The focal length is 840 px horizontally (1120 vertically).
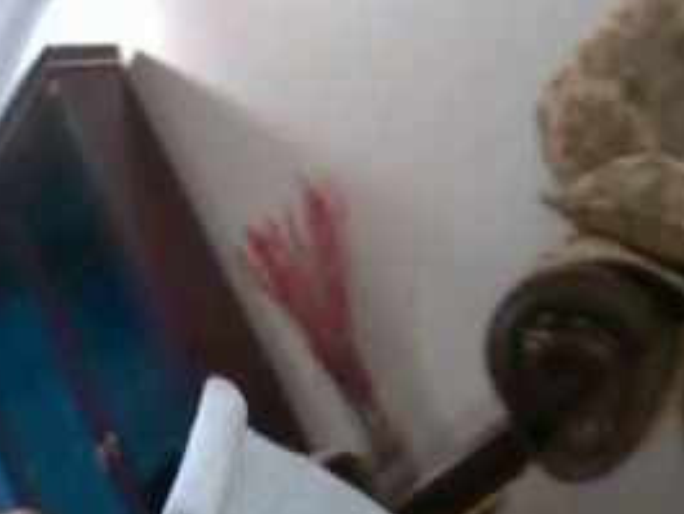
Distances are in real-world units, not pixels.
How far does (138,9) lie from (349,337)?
1.289 meters

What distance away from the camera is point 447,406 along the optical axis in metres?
2.744

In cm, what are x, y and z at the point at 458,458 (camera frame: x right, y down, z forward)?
(23.3, 31.7, 182.6)

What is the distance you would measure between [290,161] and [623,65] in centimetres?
114.0

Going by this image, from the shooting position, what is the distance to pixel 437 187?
2694mm

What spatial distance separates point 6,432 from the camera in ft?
10.501

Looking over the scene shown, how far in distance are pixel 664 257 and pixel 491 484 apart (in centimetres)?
46.5

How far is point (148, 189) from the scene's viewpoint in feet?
9.661

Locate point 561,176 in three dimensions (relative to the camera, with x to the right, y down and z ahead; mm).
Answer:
(515, -144, 2186)

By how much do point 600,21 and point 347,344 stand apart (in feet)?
3.231

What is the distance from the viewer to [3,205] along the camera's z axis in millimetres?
3007

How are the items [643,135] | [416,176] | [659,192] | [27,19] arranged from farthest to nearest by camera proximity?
[27,19] > [416,176] > [643,135] > [659,192]

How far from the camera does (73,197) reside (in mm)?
2859

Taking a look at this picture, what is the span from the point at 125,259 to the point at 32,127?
0.520m

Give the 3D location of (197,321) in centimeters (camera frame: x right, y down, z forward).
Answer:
(-50.1, 16.4, 284.0)

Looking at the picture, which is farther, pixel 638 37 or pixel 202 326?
pixel 202 326

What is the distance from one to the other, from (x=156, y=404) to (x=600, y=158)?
150.7 centimetres

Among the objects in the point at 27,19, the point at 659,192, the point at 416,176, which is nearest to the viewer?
the point at 659,192

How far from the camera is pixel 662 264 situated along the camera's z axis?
1657 mm

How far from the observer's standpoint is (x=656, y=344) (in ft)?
5.177

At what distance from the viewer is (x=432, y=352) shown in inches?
108.48

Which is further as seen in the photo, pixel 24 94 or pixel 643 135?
pixel 24 94

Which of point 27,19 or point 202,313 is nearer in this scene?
point 202,313
